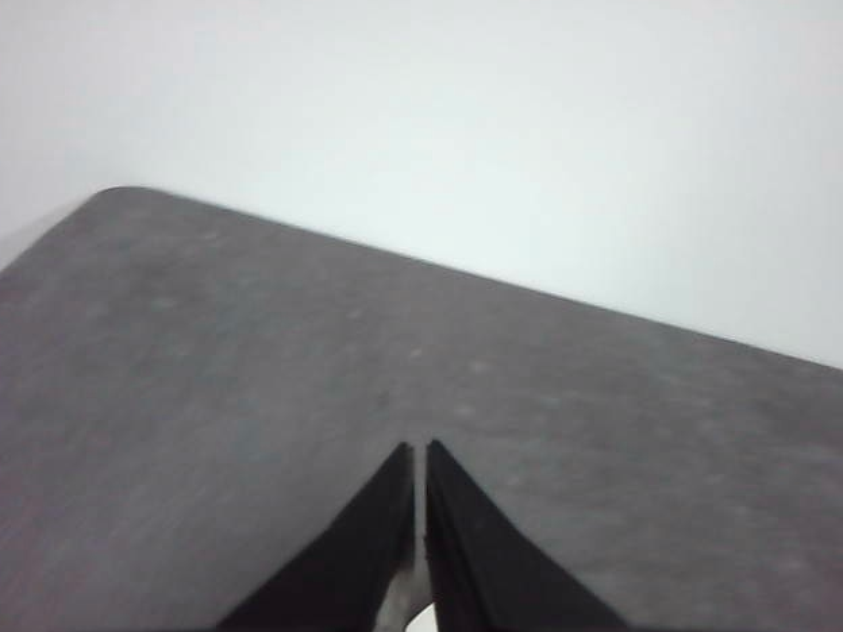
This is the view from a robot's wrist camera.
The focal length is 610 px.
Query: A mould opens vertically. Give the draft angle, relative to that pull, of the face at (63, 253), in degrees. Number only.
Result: 90
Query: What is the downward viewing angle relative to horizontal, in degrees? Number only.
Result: 31
